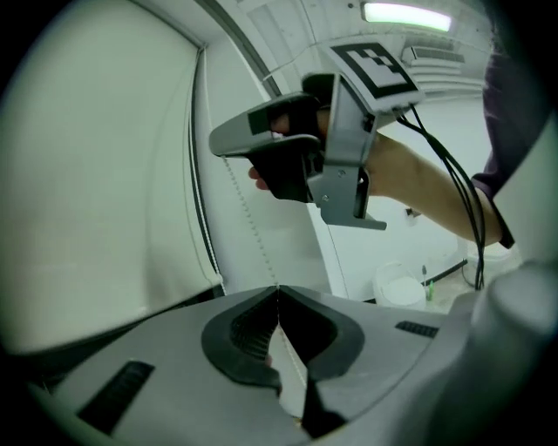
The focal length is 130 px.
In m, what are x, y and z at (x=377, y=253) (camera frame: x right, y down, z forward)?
(1.201, 0.383, 1.368)

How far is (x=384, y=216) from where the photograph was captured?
1364 millimetres

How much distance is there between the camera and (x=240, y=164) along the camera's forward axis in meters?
0.268

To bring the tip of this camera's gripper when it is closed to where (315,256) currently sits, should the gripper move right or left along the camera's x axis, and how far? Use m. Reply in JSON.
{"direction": "right", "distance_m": 0.050}

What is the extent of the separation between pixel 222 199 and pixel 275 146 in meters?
0.212

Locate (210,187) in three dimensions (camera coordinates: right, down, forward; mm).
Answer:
(-173, -88, 303)

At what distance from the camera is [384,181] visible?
4.41 inches

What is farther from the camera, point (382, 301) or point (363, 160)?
point (382, 301)

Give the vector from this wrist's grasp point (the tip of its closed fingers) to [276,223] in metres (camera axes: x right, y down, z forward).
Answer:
(-0.013, -0.052, 0.124)

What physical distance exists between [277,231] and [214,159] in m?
0.251

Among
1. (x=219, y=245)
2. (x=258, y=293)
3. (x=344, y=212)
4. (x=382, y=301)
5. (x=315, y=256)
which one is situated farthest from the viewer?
(x=382, y=301)

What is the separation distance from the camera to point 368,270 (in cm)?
139.7

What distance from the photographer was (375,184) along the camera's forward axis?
11.5 cm

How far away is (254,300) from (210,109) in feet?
1.750

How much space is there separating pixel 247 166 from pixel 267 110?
6.68 inches

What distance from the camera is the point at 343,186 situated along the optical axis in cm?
10.7

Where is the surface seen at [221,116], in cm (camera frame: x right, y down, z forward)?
(-17.0, -31.0, 30.2)

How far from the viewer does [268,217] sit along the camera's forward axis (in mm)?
242

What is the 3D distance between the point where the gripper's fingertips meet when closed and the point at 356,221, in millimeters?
84

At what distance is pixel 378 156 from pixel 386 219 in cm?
173.7

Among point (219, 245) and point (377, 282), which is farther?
point (377, 282)

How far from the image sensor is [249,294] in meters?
0.071

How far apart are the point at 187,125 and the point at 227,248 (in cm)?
41.3

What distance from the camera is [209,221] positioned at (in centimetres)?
30.2

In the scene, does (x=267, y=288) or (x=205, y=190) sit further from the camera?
(x=205, y=190)

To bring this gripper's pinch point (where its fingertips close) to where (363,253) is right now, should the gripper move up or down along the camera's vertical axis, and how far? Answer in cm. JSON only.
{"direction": "down", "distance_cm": 33.0}

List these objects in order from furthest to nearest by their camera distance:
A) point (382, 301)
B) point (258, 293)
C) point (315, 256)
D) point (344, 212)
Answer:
point (382, 301), point (315, 256), point (344, 212), point (258, 293)
